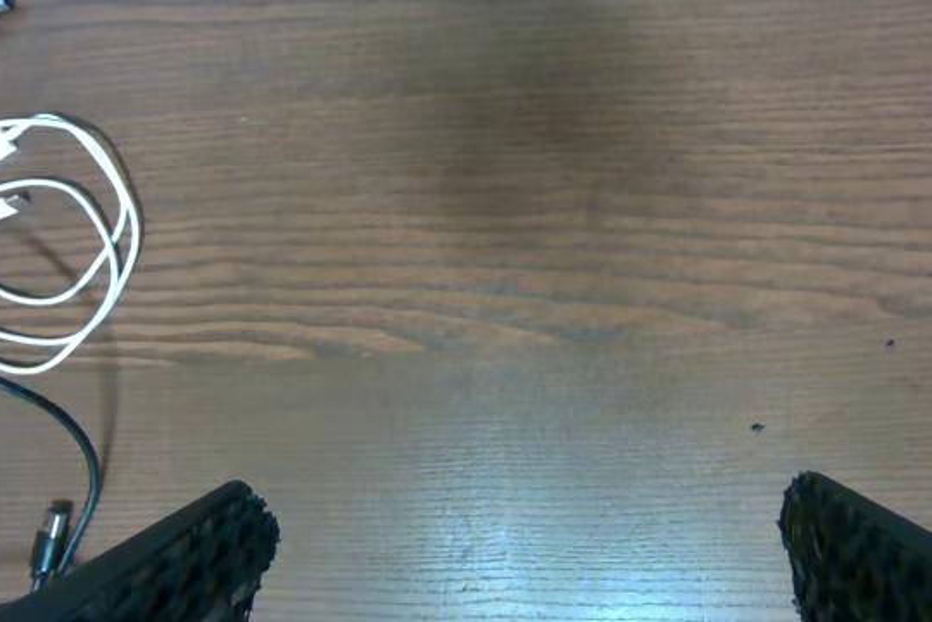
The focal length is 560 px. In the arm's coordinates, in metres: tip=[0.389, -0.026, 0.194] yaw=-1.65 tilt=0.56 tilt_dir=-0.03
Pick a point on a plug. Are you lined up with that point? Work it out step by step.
Plug: pixel (50, 539)
Going straight down, the gripper lands at: (531, 416)
Gap right in the image: about -0.255 m
Gap up in the image: about -0.069 m
Image right, in the arm's axes = (cos(yaw), sin(yaw)) = (cos(-1.65), sin(-1.65)) = (-0.079, -0.997)
Image up, in the arm's axes = (-sin(yaw), cos(yaw)) = (0.997, -0.079)
Move = gap right * image right + gap up * image up = -0.255 * (-0.079, -0.997) + (-0.069) * (0.997, -0.079) = (-0.049, 0.260) m
Target = tip + move = (0.389, -0.026) + (-0.049, 0.260) = (0.340, 0.234) m
Length of the move = sqrt((-0.049)^2 + 0.260^2) = 0.265 m
Lined up (within 0.02 m)? 0.265 >= 0.02, so no
